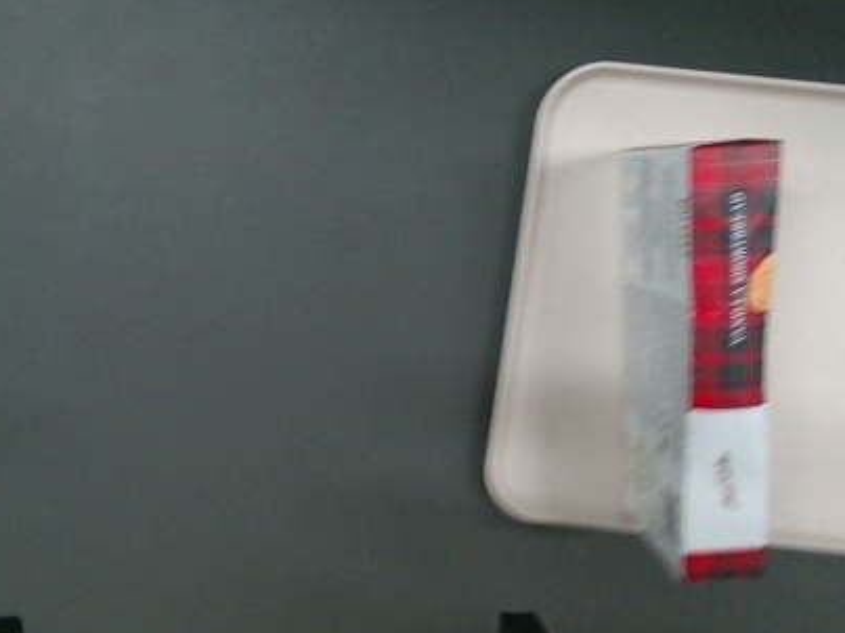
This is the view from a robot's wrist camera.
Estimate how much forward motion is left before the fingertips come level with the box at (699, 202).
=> About 19.5 centimeters.
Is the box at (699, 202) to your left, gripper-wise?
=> No.
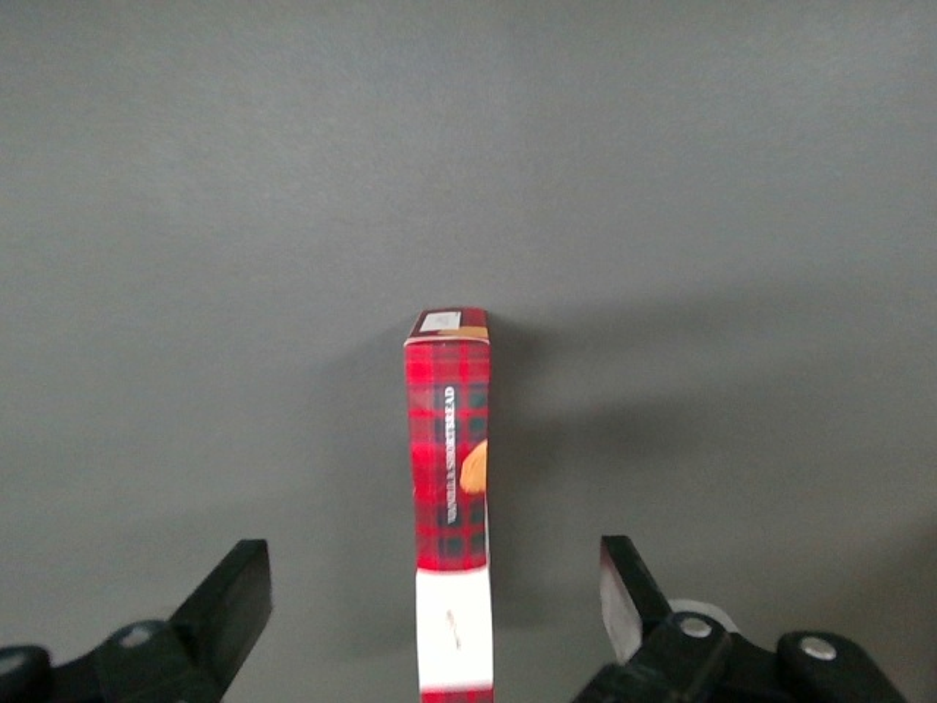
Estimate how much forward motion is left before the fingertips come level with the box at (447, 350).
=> About 11.1 centimeters.
